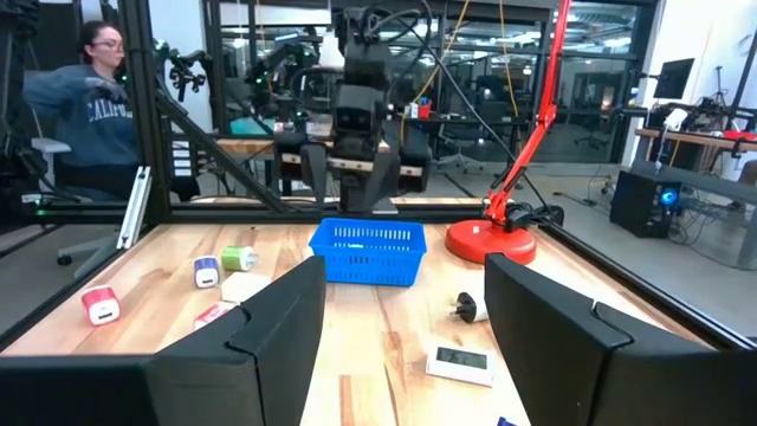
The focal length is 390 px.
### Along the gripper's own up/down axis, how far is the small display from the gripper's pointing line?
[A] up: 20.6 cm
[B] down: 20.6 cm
[B] down: 20.6 cm

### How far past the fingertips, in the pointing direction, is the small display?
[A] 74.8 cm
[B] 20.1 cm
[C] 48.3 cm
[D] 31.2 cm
[B] 20.1 cm

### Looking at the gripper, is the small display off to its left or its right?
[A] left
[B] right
[B] right

